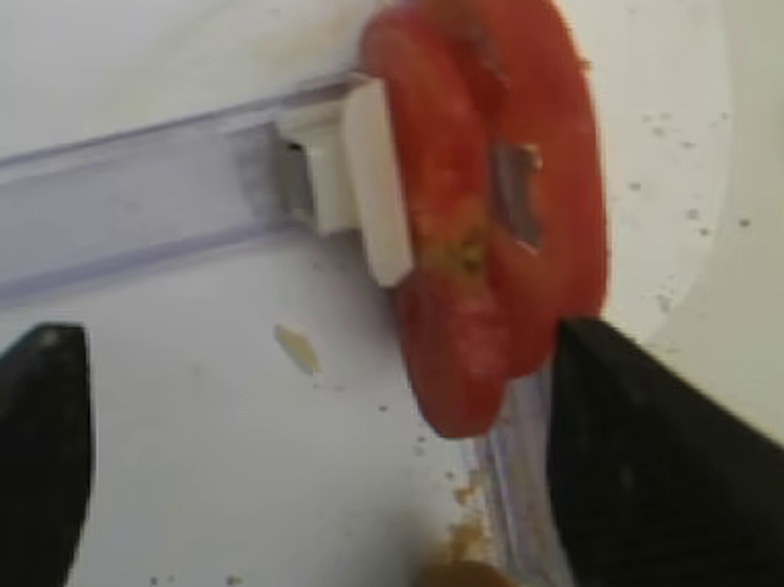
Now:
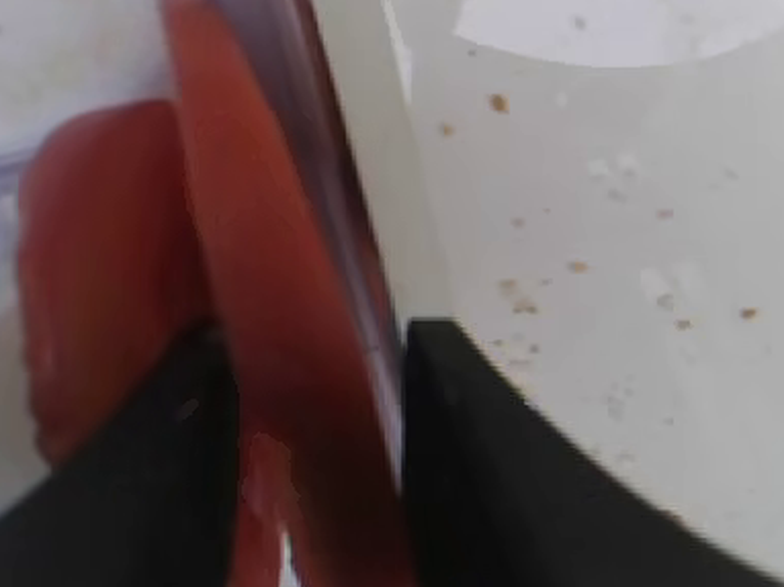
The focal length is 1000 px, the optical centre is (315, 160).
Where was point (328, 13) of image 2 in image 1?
hidden
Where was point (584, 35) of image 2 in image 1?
[635, 17]
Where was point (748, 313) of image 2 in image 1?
[744, 224]
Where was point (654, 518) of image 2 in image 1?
on the gripper
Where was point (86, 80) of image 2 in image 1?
[328, 42]
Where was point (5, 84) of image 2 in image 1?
[275, 43]
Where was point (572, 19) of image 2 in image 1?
[628, 7]
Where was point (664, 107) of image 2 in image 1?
[683, 67]
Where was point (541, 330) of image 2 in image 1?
[615, 237]
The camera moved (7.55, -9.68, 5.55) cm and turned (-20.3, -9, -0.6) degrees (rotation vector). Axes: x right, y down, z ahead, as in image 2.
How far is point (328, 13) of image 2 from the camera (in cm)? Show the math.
Match in image 1: hidden, so can't triangulate
Depth by eye ≈ 14.8 cm
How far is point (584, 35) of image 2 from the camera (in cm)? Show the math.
Match in image 1: (635, 17)
Lens distortion: small
With the camera's turn undone = (635, 17) rotated by (20.3, 9, 0.6) degrees = (881, -404)
Parallax in y = -404 - 35 = -439 px
Pixels from centre = -404 - 160 = -564 px
Depth = (focal length · move down - pixels from centre · move ahead) / parallax = (1000 · (-9.68) - (-564) · 5.55) / (-439) = (-9680 - (-3130.2)) / (-439) = -6549.8 / (-439) = 14.9 cm
